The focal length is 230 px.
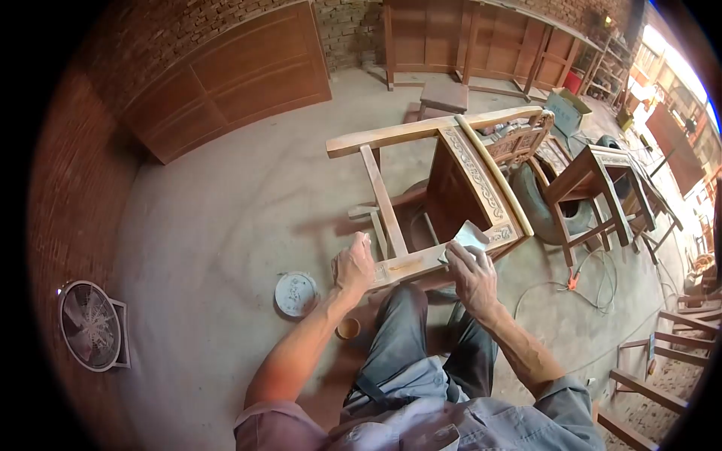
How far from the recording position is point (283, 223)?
1.183 meters

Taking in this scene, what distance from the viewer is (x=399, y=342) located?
51.6cm

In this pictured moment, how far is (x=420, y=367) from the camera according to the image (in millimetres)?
457

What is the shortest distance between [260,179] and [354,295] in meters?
1.298

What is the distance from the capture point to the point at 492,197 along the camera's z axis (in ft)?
1.673

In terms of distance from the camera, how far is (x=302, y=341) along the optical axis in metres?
0.306

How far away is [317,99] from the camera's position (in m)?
1.566

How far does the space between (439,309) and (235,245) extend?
1172 millimetres

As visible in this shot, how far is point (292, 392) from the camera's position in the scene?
0.264m

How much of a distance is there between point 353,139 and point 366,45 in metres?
1.713

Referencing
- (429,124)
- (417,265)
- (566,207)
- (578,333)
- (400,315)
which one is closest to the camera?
(417,265)

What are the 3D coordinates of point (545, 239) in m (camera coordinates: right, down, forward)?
(0.844, 0.047, 0.953)

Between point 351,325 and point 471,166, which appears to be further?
point 351,325

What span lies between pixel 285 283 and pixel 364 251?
63.3cm

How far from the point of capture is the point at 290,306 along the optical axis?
0.885m

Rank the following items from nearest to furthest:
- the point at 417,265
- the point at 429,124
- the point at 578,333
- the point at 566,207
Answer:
the point at 417,265
the point at 429,124
the point at 578,333
the point at 566,207

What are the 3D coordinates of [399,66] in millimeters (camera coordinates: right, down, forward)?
(192, -1549, 1780)

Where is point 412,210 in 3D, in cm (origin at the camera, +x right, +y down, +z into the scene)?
(14.3, -8.5, 98.8)

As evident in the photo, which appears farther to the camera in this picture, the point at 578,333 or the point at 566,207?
the point at 566,207

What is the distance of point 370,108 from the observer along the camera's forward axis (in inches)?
60.59

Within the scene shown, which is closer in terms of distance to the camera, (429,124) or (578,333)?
(429,124)

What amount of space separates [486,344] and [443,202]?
568mm

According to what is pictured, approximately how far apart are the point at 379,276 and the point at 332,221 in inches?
30.17
